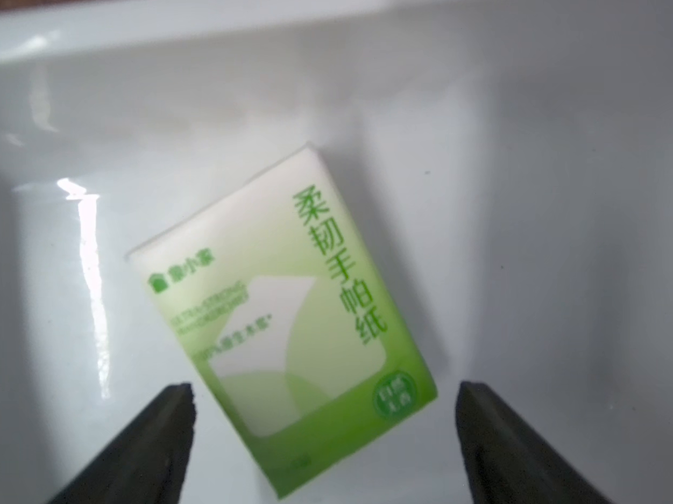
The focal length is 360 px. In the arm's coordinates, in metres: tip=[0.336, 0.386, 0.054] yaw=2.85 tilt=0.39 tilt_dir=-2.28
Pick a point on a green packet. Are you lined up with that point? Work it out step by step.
Green packet: at (292, 317)
Where the gripper would land: (322, 409)
Offset right in the picture ≈ -0.009 m
Offset up in the picture ≈ 0.026 m
Picture right, in the arm's axes = (cos(yaw), sin(yaw)) = (cos(2.85), sin(2.85)) = (-0.958, 0.287)
Picture up, in the arm's axes = (-sin(yaw), cos(yaw)) = (-0.287, -0.958)
Move = offset right × picture right + offset up × picture up = -0.009 × (-0.958, 0.287) + 0.026 × (-0.287, -0.958) = (0.001, -0.027) m
New position = tip + move = (0.336, 0.386) + (0.001, -0.027) = (0.337, 0.359) m
Distance to move = √(0.001² + (-0.027)²) = 0.027 m
Lined up (within 0.02 m)? 0.027 ≥ 0.02, so no
